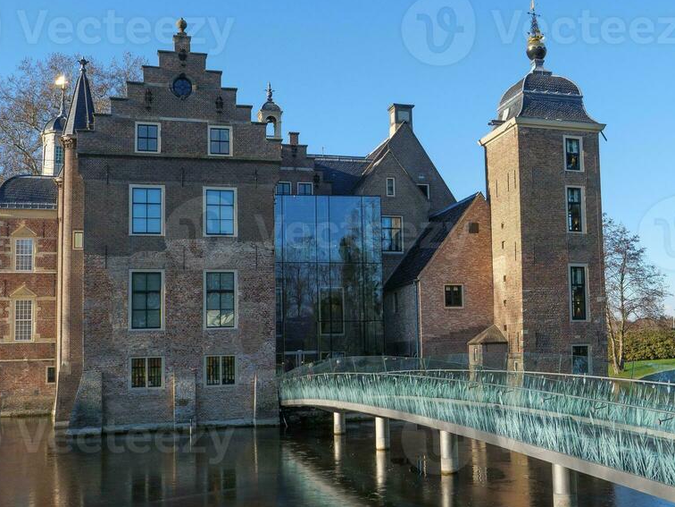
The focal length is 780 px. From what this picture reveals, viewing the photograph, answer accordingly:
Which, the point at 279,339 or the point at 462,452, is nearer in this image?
the point at 462,452

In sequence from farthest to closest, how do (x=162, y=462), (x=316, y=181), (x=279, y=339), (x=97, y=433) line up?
(x=316, y=181), (x=279, y=339), (x=97, y=433), (x=162, y=462)

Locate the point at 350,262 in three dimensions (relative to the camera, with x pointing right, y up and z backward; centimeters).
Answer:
(63, -41, -3529)

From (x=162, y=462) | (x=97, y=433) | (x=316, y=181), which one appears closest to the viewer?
(x=162, y=462)

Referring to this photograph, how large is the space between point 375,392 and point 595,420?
968 cm

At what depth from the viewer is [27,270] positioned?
3839 cm

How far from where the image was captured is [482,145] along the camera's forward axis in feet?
110

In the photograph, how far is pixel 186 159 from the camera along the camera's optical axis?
31.1 meters

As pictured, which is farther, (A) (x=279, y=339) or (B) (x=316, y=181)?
(B) (x=316, y=181)

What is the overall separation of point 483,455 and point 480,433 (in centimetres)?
807

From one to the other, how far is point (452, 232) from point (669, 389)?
21.2 meters

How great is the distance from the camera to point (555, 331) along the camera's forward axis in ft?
98.8

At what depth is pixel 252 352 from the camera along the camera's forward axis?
31.0 m

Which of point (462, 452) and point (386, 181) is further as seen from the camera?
point (386, 181)

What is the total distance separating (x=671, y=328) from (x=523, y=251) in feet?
86.9

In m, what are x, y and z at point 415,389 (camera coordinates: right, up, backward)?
(1.96, -3.39, -19.29)

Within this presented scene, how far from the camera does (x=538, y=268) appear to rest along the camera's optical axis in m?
30.2

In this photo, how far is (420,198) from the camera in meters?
40.3

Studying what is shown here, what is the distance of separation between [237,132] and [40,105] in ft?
60.6

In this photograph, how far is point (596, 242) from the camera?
1219 inches

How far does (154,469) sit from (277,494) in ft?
17.2

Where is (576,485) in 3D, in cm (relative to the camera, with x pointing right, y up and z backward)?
(491, -476, -1552)

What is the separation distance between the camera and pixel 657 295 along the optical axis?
39.1m
